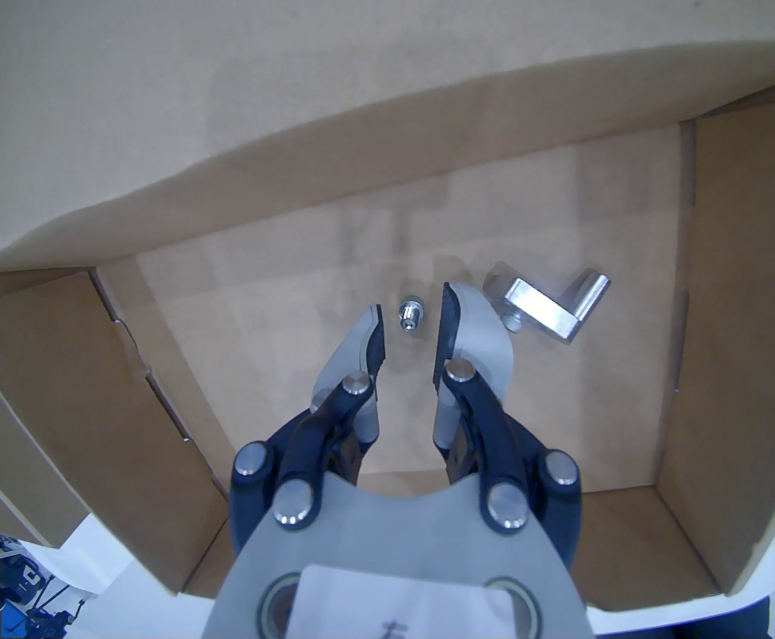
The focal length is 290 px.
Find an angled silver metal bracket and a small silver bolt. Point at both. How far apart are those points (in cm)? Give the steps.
Angled silver metal bracket: at (548, 306), depth ~ 11.5 cm
Small silver bolt: at (411, 316), depth ~ 13.8 cm
Offset across the image ~ 5.3 cm
Depth offset = 13.8 - 11.5 = 2.3 cm
Straight-line distance = sqrt(offset across the image**2 + depth offset**2) = sqrt(5.3**2 + 2.3**2) = 5.8 cm
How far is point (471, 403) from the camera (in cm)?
7.9
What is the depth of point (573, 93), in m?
0.071
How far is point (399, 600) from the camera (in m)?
0.044
